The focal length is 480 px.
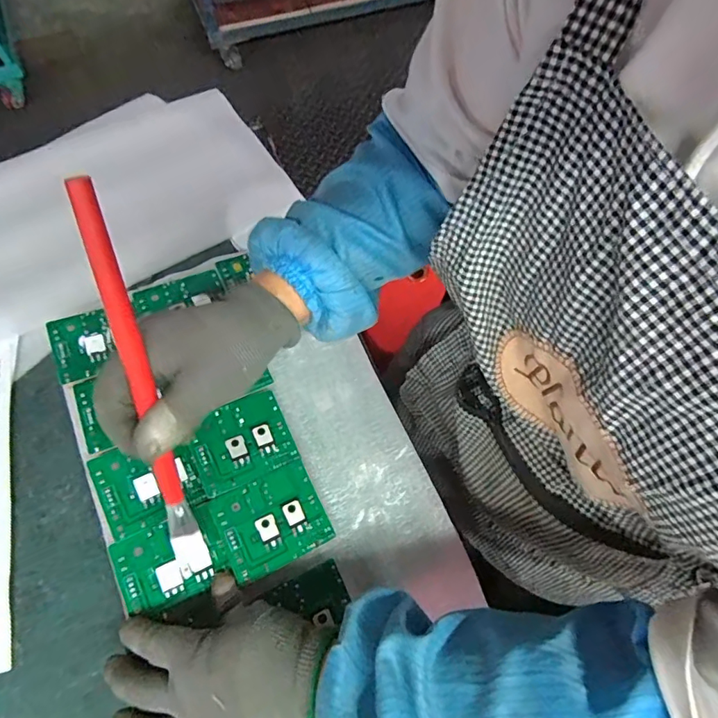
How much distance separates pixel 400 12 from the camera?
1.917 m

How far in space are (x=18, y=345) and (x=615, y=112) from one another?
0.551 meters

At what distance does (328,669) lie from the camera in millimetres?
262

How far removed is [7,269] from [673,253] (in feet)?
2.017

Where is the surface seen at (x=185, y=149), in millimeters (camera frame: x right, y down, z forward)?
(-223, -269, 618)

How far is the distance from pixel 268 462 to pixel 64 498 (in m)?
0.206

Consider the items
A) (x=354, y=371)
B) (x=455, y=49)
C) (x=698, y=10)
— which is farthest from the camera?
(x=354, y=371)

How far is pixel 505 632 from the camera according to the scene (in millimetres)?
265

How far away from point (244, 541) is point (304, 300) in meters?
0.201

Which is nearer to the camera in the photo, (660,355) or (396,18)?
(660,355)

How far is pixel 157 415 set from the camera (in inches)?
11.30

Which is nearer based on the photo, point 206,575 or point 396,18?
point 206,575

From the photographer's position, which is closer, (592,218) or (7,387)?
(592,218)

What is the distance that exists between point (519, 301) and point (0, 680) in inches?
19.69

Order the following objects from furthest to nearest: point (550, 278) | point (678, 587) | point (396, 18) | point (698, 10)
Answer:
point (396, 18)
point (678, 587)
point (550, 278)
point (698, 10)

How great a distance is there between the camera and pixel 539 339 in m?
0.247

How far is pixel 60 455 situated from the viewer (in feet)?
1.545

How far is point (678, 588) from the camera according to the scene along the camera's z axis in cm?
34.9

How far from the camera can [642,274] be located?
0.178 meters

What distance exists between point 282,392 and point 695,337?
0.349 metres

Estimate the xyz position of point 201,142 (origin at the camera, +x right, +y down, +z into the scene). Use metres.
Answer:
(-0.203, -0.280, 0.623)

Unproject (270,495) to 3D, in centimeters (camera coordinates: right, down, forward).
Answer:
(-7.4, 11.4, 40.3)

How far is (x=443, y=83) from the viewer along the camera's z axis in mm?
288
